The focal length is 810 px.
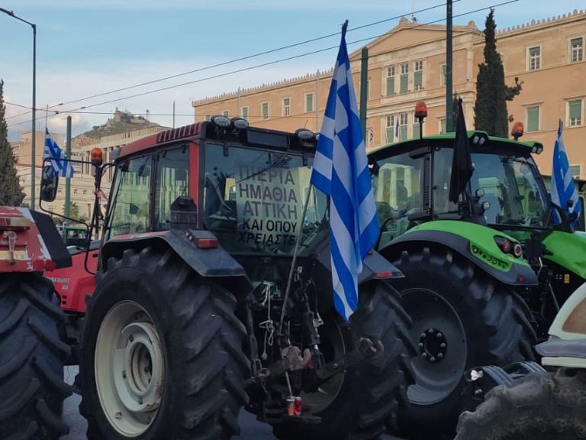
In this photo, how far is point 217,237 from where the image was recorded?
18.4 ft

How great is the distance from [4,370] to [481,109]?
2194cm

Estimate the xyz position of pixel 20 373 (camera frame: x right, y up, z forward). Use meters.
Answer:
(-1.39, -0.78, 4.01)

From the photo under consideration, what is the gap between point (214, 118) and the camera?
18.1ft

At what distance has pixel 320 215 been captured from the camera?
612 centimetres

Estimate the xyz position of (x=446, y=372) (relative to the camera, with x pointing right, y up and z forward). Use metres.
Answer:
(1.28, -1.27, 6.75)

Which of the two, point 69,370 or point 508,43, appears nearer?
point 69,370

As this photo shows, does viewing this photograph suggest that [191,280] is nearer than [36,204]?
Yes

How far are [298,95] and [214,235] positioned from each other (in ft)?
177

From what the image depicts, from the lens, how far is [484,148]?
7634 millimetres

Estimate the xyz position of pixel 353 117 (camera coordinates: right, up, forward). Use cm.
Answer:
(38, 65, 519)

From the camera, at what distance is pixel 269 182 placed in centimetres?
595

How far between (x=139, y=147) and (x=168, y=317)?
1796 mm

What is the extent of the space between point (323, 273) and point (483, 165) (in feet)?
8.69

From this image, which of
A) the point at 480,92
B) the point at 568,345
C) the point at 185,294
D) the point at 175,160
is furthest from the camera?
the point at 480,92

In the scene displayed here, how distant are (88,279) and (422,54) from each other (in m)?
46.2

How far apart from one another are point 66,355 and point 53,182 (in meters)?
2.46

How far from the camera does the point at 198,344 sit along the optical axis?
4759mm

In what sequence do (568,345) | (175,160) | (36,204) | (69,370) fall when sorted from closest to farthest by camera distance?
(568,345), (175,160), (69,370), (36,204)

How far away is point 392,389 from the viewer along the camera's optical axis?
558 centimetres

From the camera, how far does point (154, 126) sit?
5411cm

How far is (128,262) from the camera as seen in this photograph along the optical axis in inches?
210

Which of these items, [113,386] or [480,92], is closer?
[113,386]
